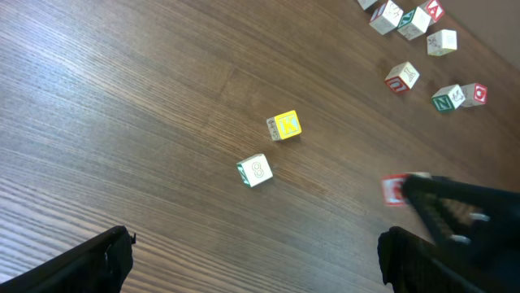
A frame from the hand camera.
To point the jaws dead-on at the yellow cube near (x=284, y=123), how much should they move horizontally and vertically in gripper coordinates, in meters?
0.030 meters to the right, 0.043 meters down
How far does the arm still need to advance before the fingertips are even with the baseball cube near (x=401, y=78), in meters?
0.315 meters
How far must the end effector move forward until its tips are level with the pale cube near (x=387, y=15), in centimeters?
35.1 centimeters
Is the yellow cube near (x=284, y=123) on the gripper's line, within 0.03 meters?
no
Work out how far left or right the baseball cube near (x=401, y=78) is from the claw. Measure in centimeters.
20.5 centimeters to the right
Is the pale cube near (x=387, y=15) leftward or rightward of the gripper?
right
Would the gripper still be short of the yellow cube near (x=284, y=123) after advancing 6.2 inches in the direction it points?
yes
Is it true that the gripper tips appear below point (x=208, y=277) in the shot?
no
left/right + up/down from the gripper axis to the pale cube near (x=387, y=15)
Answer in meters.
0.182 meters to the right, 0.076 meters up
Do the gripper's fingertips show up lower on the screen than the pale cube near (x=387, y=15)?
yes
